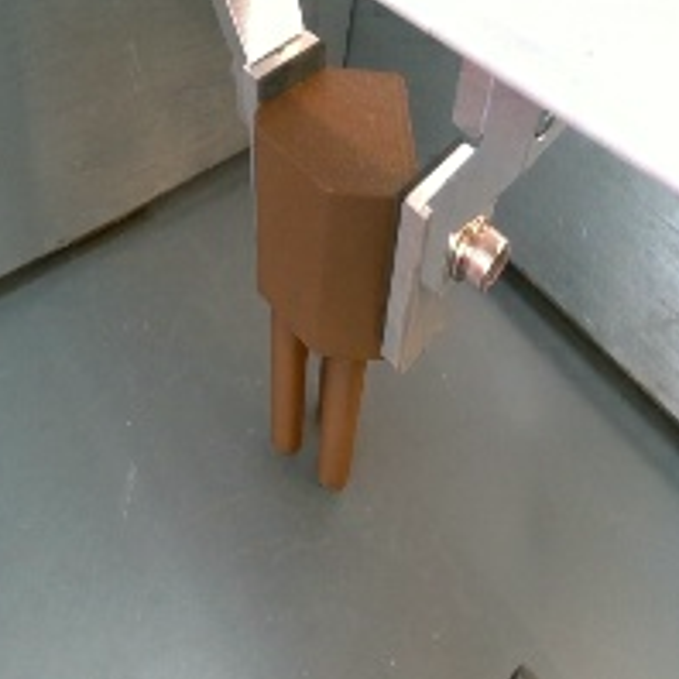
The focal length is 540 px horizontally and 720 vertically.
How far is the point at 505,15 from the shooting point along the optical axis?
2.88 inches

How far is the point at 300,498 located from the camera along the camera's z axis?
0.621 ft

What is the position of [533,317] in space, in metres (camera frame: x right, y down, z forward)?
(0.087, -0.007, 0.249)

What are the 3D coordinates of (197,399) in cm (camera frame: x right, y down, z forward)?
(-5.5, 1.7, 20.4)

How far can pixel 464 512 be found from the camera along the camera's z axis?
0.641 ft

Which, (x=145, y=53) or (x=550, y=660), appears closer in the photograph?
(x=550, y=660)

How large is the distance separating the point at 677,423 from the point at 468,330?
3.34 inches

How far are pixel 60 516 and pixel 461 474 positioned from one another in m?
0.143

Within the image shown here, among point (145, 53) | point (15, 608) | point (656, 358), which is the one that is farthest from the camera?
point (145, 53)

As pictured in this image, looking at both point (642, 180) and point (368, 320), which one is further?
point (642, 180)

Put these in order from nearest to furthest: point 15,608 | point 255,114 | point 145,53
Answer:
point 255,114 → point 15,608 → point 145,53

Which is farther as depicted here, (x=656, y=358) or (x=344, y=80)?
(x=656, y=358)

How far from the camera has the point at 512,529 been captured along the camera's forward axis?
0.194 meters

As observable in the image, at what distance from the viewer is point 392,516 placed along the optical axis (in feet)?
0.626

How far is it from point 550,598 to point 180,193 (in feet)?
0.678

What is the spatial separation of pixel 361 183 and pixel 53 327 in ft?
0.510

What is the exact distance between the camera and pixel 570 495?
20.4 centimetres

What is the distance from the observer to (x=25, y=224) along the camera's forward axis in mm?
217

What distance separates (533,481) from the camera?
20.5 centimetres

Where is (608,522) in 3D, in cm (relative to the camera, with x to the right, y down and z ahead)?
(9.9, 5.1, 20.0)

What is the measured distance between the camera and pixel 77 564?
0.548 feet

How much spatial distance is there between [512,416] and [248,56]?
148 mm

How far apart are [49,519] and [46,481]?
0.012m
